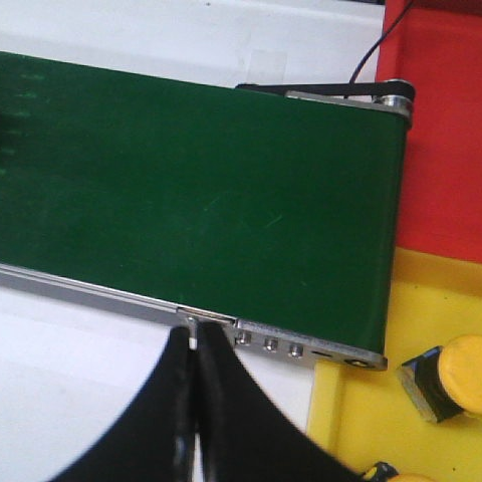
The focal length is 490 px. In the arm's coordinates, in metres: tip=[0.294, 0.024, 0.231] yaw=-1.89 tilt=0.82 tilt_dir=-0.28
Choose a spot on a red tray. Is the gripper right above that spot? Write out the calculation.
Red tray: at (466, 132)
Where the gripper would land: (220, 433)
Gap right in the picture ≈ 0.196 m
Gap up in the picture ≈ 0.208 m
Picture right, in the arm's axes = (cos(yaw), sin(yaw)) = (cos(-1.89), sin(-1.89)) = (-0.314, -0.949)
Picture up, in the arm's axes = (-sin(yaw), cos(yaw)) = (0.949, -0.314)
Move = gap right × picture right + gap up × picture up = 0.196 × (-0.314, -0.949) + 0.208 × (0.949, -0.314) = (0.136, -0.251) m
Goal = tip + move = (0.294, 0.024) + (0.136, -0.251) = (0.430, -0.227) m
Distance to move = √(0.136² + (-0.251)²) = 0.285 m
Lined up (within 0.02 m)? 0.285 ≥ 0.02, so no
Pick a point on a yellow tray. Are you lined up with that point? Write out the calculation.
Yellow tray: at (435, 311)
Where the gripper would land: (220, 433)
Gap right in the picture ≈ 0.145 m
Gap up in the picture ≈ 0.071 m
Picture right, in the arm's axes = (cos(yaw), sin(yaw)) = (cos(-1.89), sin(-1.89)) = (-0.314, -0.949)
Picture up, in the arm's axes = (-sin(yaw), cos(yaw)) = (0.949, -0.314)
Move = gap right × picture right + gap up × picture up = 0.145 × (-0.314, -0.949) + 0.071 × (0.949, -0.314) = (0.022, -0.160) m
Goal = tip + move = (0.294, 0.024) + (0.022, -0.160) = (0.316, -0.136) m
Distance to move = √(0.022² + (-0.160)²) = 0.162 m
Lined up (within 0.02 m)? 0.162 ≥ 0.02, so no
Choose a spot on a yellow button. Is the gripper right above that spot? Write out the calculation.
Yellow button: at (466, 377)
Where the gripper would land: (220, 433)
Gap right in the picture ≈ 0.121 m
Gap up in the picture ≈ 0.018 m
Picture right, in the arm's axes = (cos(yaw), sin(yaw)) = (cos(-1.89), sin(-1.89)) = (-0.314, -0.949)
Picture up, in the arm's axes = (-sin(yaw), cos(yaw)) = (0.949, -0.314)
Move = gap right × picture right + gap up × picture up = 0.121 × (-0.314, -0.949) + 0.018 × (0.949, -0.314) = (-0.021, -0.120) m
Goal = tip + move = (0.294, 0.024) + (-0.021, -0.120) = (0.273, -0.096) m
Distance to move = √((-0.021)² + (-0.120)²) = 0.122 m
Lined up (within 0.02 m)? 0.122 ≥ 0.02, so no
